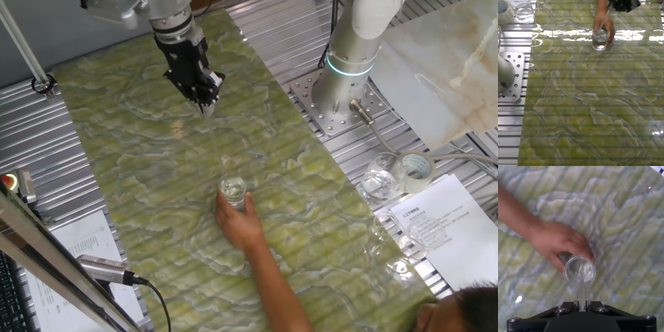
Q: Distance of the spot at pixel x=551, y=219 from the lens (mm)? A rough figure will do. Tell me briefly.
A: Somewhere near 525 millimetres.
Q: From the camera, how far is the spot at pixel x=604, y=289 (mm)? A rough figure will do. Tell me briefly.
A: Its depth is about 555 millimetres.
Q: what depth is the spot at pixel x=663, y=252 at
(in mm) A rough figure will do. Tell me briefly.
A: Close to 539 millimetres.
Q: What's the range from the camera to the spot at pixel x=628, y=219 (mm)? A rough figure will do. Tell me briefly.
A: I'd estimate 525 millimetres.
